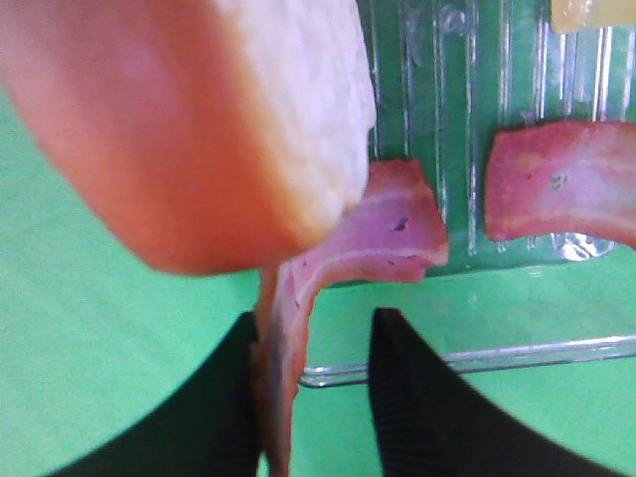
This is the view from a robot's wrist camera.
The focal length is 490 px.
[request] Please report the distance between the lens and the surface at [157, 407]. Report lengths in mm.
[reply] Roughly 77 millimetres
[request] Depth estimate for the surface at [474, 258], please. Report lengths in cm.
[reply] Roughly 19.2 centimetres
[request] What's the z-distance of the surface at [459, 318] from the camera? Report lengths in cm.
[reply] Roughly 17.2 centimetres
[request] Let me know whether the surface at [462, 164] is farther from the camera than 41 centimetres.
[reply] No
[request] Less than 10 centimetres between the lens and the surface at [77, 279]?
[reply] No
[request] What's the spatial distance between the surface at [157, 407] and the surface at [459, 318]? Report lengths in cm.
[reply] Roughly 12.1 centimetres
